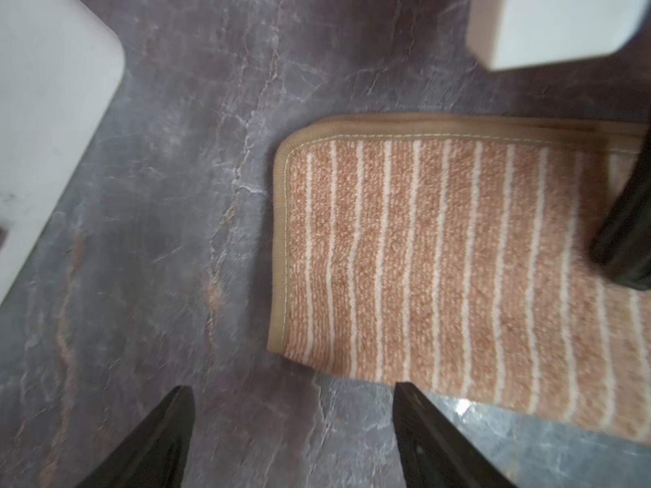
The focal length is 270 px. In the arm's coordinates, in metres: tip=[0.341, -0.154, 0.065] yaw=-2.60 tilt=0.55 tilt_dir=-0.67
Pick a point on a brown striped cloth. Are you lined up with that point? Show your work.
Brown striped cloth: pixel (438, 282)
Going straight down, the gripper lands at: (313, 350)
Error right in the picture ≈ 0.061 m
Error up in the picture ≈ 0.033 m
Picture right, in the arm's axes = (cos(yaw), sin(yaw)) = (cos(-2.60), sin(-2.60)) = (-0.857, -0.516)
Picture up, in the arm's axes = (-sin(yaw), cos(yaw)) = (0.516, -0.857)
Move = error right × picture right + error up × picture up = 0.061 × (-0.857, -0.516) + 0.033 × (0.516, -0.857) = (-0.035, -0.060) m
New position = tip + move = (0.341, -0.154) + (-0.035, -0.060) = (0.306, -0.214) m
Length of the move = √((-0.035)² + (-0.060)²) = 0.069 m
Lined up (within 0.02 m)? 0.069 ≥ 0.02, so no
